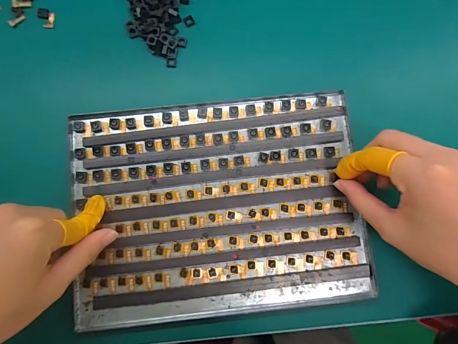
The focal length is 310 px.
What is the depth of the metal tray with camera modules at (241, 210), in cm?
27.3
